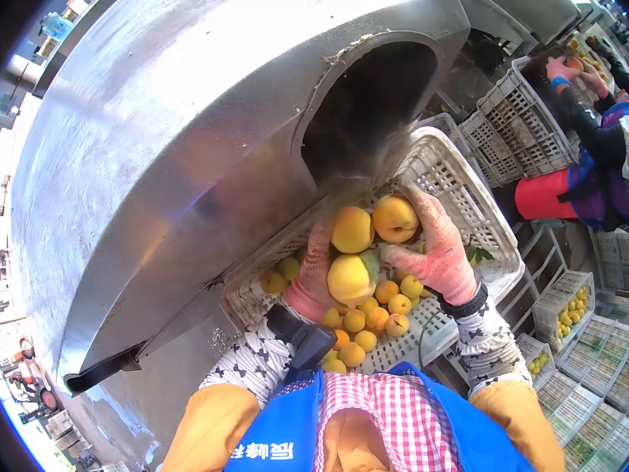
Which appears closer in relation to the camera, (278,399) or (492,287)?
(278,399)

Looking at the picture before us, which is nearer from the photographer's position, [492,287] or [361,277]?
[361,277]

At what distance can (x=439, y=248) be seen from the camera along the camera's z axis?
0.810 ft

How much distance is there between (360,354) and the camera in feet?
1.713

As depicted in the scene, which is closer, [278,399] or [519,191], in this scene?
[278,399]

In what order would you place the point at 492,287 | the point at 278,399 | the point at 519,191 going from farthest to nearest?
the point at 519,191
the point at 492,287
the point at 278,399

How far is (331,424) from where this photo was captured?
16.9 cm

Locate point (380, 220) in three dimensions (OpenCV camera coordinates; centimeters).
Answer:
(7.6, -1.8, 27.2)

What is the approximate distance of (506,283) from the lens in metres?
0.362

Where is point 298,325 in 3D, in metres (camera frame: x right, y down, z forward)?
(-0.022, 0.117, 0.303)

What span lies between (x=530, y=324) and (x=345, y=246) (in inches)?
72.05

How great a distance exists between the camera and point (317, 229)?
28.1 cm

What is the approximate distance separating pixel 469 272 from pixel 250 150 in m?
0.281

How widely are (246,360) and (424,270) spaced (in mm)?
260

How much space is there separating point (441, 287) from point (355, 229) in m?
0.129

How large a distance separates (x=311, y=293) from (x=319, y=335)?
0.179ft

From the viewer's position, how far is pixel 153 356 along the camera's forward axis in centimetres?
144.5

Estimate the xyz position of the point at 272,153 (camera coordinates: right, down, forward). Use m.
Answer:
(-0.030, -0.058, 0.162)

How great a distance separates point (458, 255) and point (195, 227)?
0.270 metres

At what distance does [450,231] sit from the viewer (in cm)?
24.6

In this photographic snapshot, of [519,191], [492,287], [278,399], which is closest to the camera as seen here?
[278,399]

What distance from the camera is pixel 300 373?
0.299 meters

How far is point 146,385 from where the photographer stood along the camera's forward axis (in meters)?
1.581
